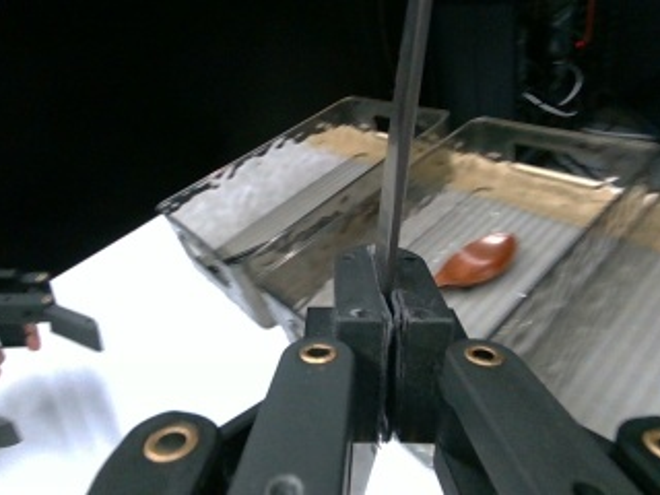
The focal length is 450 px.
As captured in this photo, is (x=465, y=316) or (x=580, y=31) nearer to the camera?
(x=465, y=316)

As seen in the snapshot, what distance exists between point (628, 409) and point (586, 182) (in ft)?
0.617

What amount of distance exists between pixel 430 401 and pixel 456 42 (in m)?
1.440

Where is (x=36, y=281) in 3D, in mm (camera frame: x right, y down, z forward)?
(-207, 24, 314)

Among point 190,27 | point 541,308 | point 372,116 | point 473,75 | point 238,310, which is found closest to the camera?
point 541,308

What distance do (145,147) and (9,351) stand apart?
75.0cm

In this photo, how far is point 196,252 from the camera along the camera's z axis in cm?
41.5

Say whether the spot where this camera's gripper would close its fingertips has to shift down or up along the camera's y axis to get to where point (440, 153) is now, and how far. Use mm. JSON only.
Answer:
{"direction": "up", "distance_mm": 91}

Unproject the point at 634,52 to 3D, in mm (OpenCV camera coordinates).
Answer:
(996, -638, 1457)

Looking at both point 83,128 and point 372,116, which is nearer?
point 372,116

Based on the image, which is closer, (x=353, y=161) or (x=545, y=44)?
(x=353, y=161)

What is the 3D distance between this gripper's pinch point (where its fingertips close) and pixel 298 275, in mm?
260

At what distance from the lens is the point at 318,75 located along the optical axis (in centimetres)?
137.4

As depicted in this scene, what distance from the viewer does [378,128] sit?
534mm

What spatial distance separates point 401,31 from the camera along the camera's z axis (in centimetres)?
139.1

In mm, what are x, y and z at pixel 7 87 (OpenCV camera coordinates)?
(-639, -316, 879)

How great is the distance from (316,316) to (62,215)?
3.647 feet

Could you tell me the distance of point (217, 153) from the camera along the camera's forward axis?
1.231 metres

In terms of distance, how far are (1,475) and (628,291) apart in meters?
0.475

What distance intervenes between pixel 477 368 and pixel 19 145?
1107mm

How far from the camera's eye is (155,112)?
1.084m

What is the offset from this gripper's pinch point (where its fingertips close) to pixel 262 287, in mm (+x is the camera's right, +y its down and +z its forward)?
(-54, 20, 188)

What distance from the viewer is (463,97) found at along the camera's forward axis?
4.660 ft

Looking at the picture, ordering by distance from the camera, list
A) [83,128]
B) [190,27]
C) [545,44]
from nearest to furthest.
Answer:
[83,128] → [190,27] → [545,44]

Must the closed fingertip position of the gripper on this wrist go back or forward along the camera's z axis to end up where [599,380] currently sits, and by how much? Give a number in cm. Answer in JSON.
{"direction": "forward", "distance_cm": 15.8}

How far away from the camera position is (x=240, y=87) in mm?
1215

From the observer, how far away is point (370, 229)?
404 millimetres
